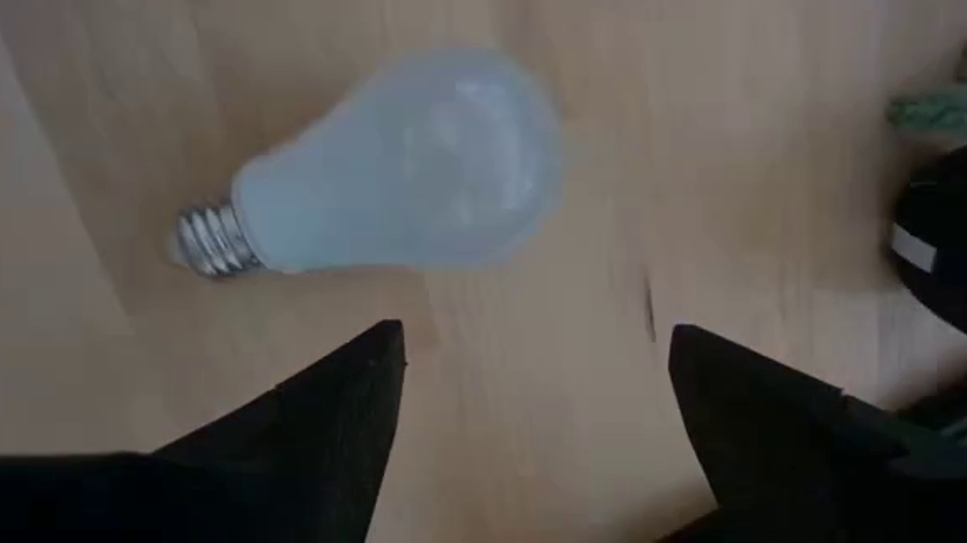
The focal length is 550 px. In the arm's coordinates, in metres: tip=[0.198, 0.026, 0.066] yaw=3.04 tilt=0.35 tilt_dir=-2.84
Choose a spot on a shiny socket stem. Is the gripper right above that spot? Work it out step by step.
Shiny socket stem: at (209, 244)
Where the gripper would land: (442, 252)
Offset right in the image ≈ -0.066 m
Offset up in the image ≈ 0.012 m
Image right, in the arm's axes = (cos(yaw), sin(yaw)) = (cos(3.04), sin(3.04)) = (-0.995, 0.101)
Image up, in the arm's axes = (-sin(yaw), cos(yaw)) = (-0.101, -0.995)
Move = offset right × image right + offset up × image up = -0.066 × (-0.995, 0.101) + 0.012 × (-0.101, -0.995) = (0.064, -0.019) m
Goal = tip + move = (0.198, 0.026) + (0.064, -0.019) = (0.262, 0.007) m
Distance to move = √(0.064² + (-0.019)²) = 0.067 m
Lined up (within 0.02 m)? 0.067 ≥ 0.02, so no
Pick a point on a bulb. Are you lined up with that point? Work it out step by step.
Bulb: at (413, 182)
Where the gripper would land: (442, 252)
Offset right in the image ≈ -0.018 m
Offset up in the image ≈ 0.029 m
Image right, in the arm's axes = (cos(yaw), sin(yaw)) = (cos(3.04), sin(3.04)) = (-0.995, 0.101)
Image up, in the arm's axes = (-sin(yaw), cos(yaw)) = (-0.101, -0.995)
Move = offset right × image right + offset up × image up = -0.018 × (-0.995, 0.101) + 0.029 × (-0.101, -0.995) = (0.015, -0.031) m
Goal = tip + move = (0.198, 0.026) + (0.015, -0.031) = (0.213, -0.005) m
Distance to move = √(0.015² + (-0.031)²) = 0.034 m
Lined up (within 0.02 m)? 0.034 ≥ 0.02, so no
